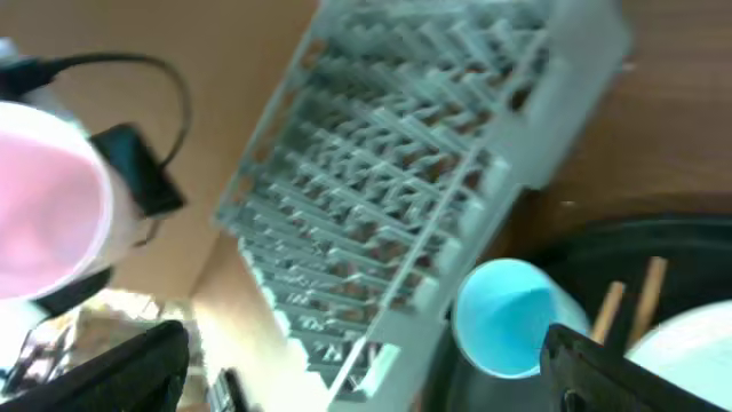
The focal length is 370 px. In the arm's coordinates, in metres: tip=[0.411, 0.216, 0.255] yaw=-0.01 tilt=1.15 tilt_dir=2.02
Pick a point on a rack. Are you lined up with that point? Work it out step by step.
Rack: pixel (399, 172)
Going straight down, the gripper lands at: (630, 393)
Gap right in the picture: about -0.173 m
Gap up in the picture: about 0.258 m
Picture right, in the arm's axes = (cos(yaw), sin(yaw)) = (cos(-0.01), sin(-0.01)) = (1.000, -0.010)
Picture up, in the arm's axes = (-sin(yaw), cos(yaw)) = (0.010, 1.000)
Move = gap right * picture right + gap up * picture up = -0.173 * (1.000, -0.010) + 0.258 * (0.010, 1.000) = (-0.170, 0.260) m
New position = tip + move = (0.411, 0.216) + (-0.170, 0.260) = (0.241, 0.476) m
Distance to move = sqrt((-0.170)^2 + 0.260^2) = 0.311 m
Lined up (within 0.02 m)? 0.311 >= 0.02, so no
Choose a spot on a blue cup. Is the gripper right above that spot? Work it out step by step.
Blue cup: pixel (510, 315)
Going straight down, the gripper lands at: (630, 393)
Gap right in the picture: about -0.061 m
Gap up in the picture: about 0.058 m
Picture right, in the arm's axes = (cos(yaw), sin(yaw)) = (cos(-0.01), sin(-0.01)) = (1.000, -0.010)
Picture up, in the arm's axes = (-sin(yaw), cos(yaw)) = (0.010, 1.000)
Move = gap right * picture right + gap up * picture up = -0.061 * (1.000, -0.010) + 0.058 * (0.010, 1.000) = (-0.060, 0.059) m
New position = tip + move = (0.411, 0.216) + (-0.060, 0.059) = (0.351, 0.275) m
Distance to move = sqrt((-0.060)^2 + 0.059^2) = 0.084 m
Lined up (within 0.02 m)? 0.084 >= 0.02, so no
